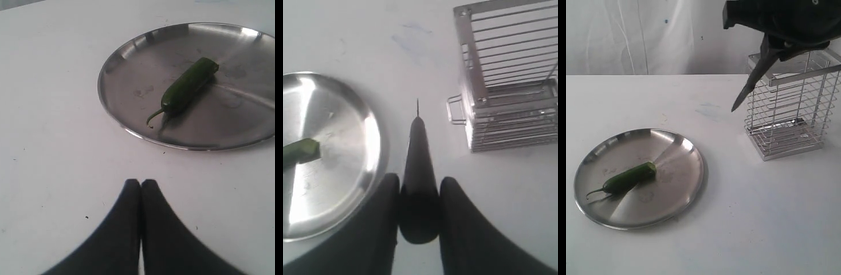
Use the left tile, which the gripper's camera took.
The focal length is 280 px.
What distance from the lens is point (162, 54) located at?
426mm

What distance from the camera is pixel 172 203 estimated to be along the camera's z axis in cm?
25.6

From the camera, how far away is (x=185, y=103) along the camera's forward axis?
33.4 cm

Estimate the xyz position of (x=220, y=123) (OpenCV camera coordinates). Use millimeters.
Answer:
(93, -15, 317)

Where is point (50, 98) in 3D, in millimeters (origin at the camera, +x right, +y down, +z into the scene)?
(-121, -55, 392)

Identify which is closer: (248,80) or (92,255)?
(92,255)

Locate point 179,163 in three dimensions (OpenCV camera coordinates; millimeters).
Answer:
(43, 26, 288)

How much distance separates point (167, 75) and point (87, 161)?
0.565 feet

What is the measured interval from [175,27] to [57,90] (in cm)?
21.4

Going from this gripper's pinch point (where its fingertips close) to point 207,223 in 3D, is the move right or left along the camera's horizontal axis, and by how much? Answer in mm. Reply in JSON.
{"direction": "right", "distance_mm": 57}

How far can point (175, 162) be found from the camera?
0.949ft

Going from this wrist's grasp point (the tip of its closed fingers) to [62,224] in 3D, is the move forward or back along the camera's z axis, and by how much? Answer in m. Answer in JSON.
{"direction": "forward", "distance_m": 0.132}

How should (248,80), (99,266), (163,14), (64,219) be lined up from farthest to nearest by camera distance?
(163,14) > (248,80) > (64,219) > (99,266)

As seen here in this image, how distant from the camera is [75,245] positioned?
0.24 metres

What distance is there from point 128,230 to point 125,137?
24.5cm

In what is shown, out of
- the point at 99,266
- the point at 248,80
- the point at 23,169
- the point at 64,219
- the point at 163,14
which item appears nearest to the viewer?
the point at 99,266

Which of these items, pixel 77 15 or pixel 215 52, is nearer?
pixel 215 52

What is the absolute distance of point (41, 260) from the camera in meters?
0.23

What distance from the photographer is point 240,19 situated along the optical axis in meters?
0.51

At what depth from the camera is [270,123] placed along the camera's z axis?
30.5cm

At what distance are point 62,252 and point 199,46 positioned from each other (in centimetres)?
34.1

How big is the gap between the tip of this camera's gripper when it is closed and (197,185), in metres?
0.16

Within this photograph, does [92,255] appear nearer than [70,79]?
Yes

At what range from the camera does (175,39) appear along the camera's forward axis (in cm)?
44.8

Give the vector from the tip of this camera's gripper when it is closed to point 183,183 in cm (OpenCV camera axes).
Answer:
(4.2, 1.7, 15.0)

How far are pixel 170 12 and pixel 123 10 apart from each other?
0.10 meters

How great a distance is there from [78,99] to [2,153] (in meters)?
0.12
